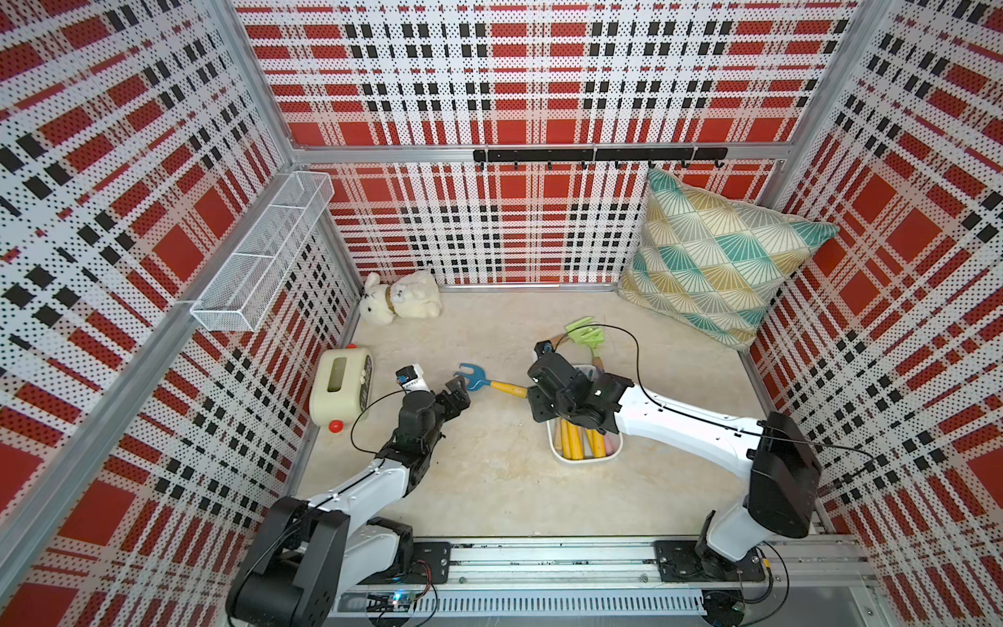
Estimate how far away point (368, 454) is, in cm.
66.0
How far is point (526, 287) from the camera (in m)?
1.290
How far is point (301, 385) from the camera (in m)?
0.977
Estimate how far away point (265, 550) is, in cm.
42.2
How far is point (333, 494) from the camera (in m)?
0.499
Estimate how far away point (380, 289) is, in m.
1.116
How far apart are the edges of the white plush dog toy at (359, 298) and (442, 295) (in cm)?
23.2
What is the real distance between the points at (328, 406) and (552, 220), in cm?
75.7
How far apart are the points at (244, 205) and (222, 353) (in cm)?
30.5
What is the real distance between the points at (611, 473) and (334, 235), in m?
0.975
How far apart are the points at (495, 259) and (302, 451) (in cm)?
74.9
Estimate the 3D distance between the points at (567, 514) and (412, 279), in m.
0.746
